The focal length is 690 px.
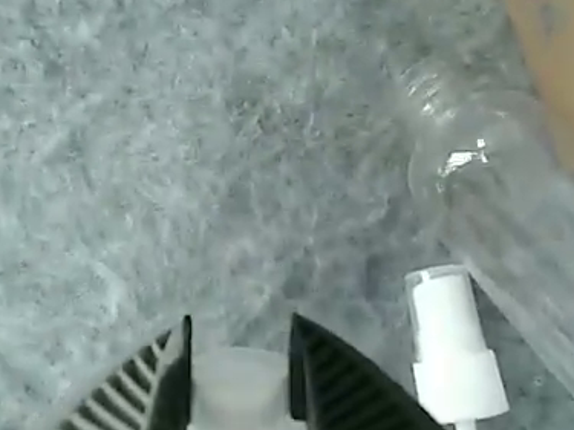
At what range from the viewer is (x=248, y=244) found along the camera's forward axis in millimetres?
198

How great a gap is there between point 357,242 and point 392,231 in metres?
0.010

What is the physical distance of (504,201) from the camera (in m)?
0.195

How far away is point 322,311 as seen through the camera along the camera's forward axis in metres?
0.194

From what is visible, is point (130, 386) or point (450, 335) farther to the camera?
point (450, 335)

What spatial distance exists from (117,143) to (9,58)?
1.66 inches

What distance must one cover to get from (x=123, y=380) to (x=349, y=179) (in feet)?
0.340

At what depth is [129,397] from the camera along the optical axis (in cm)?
10.9

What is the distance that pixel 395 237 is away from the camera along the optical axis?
0.195 m

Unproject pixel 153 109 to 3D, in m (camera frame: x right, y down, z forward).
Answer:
(-0.039, -0.031, 0.206)

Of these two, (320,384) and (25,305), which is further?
(25,305)

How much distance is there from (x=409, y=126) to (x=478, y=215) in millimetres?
32

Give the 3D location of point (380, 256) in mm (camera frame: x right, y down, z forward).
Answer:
(26, 12, 195)

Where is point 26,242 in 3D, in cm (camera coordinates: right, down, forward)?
(-7.7, 0.8, 20.4)

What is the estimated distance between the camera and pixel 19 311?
201 millimetres

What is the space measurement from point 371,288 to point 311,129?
0.049 m

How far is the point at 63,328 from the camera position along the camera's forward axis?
7.80 inches

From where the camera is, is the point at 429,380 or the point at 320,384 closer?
the point at 320,384

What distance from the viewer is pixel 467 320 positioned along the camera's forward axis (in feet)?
0.612

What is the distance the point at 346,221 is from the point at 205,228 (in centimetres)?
4.1

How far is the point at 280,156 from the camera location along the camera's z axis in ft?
0.660
